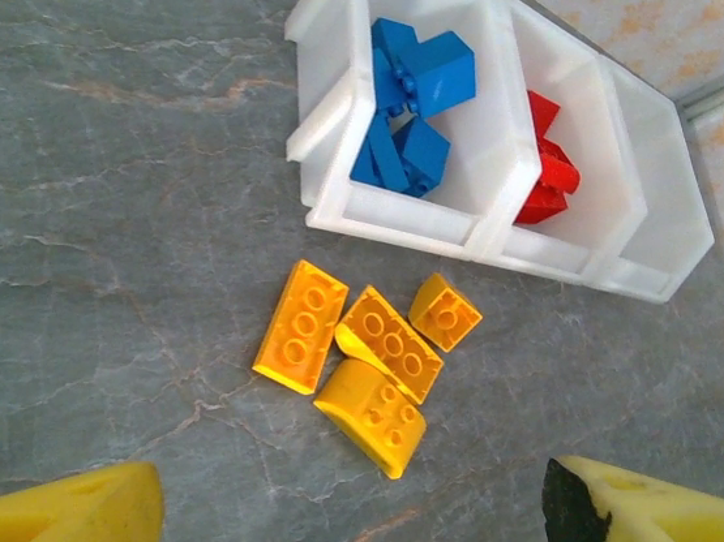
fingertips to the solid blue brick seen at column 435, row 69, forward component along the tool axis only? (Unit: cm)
Approximately 26.4 centimetres.
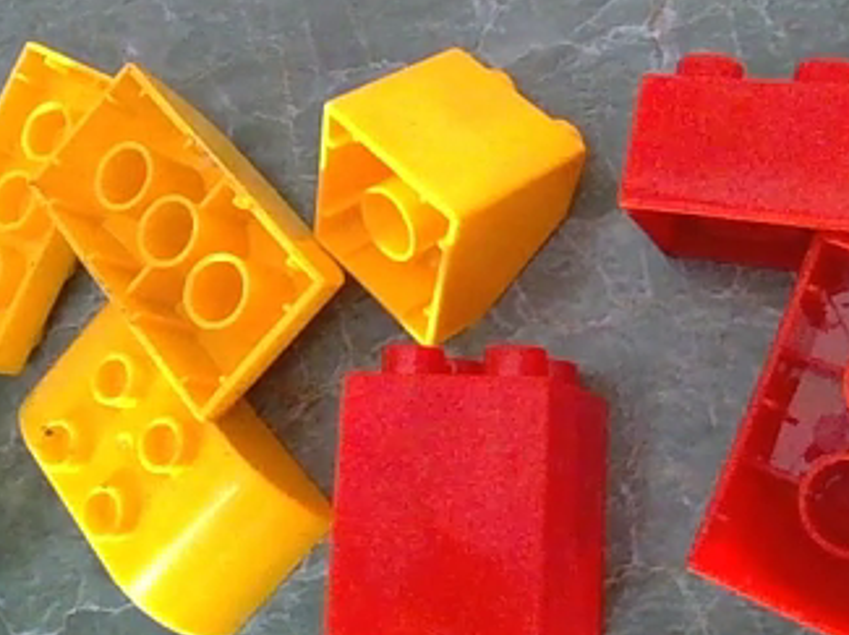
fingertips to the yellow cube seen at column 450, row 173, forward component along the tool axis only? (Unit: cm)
Approximately 7.3 centimetres.
